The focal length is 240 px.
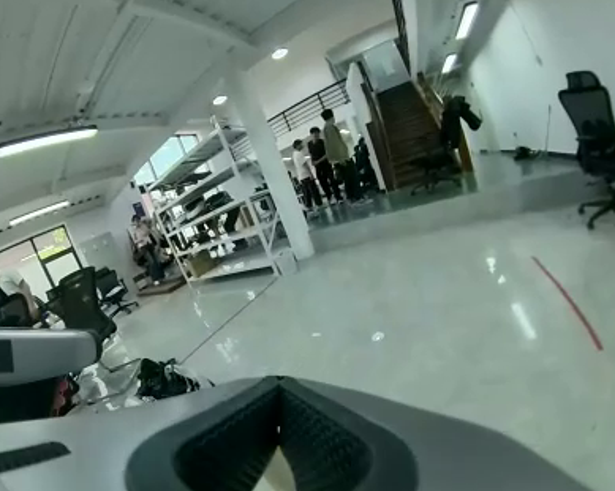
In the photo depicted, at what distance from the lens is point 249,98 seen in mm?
2662

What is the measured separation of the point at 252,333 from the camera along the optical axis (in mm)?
1651

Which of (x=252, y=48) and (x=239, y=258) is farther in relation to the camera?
(x=239, y=258)

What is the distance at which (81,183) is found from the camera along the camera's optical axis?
337.3 centimetres

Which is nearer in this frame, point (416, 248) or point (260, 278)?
point (416, 248)

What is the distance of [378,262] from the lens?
212.4 cm

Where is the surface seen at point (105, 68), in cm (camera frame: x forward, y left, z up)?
(161.8, 196.2, 186.3)

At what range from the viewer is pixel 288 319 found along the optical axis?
169.0 centimetres

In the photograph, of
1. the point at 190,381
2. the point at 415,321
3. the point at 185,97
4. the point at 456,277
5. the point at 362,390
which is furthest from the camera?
the point at 185,97

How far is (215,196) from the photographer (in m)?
3.049

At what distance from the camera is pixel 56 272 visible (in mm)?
3785

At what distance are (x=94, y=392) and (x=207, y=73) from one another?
3823 millimetres

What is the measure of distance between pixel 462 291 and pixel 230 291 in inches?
97.16

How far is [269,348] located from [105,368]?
174.9 centimetres

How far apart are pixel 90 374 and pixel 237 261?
2.367 metres

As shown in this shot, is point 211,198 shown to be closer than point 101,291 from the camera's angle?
Yes

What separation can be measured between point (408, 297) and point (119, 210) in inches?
253.27

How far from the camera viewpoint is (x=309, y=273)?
2.481 meters

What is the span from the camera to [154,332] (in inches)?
92.02

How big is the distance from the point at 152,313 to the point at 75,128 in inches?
106.70

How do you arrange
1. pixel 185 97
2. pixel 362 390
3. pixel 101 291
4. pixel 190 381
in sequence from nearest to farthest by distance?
pixel 190 381
pixel 362 390
pixel 185 97
pixel 101 291

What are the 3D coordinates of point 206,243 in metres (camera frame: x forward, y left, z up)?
(3.254, 1.455, 0.036)

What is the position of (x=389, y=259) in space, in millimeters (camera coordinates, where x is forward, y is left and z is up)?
(2120, -742, -122)
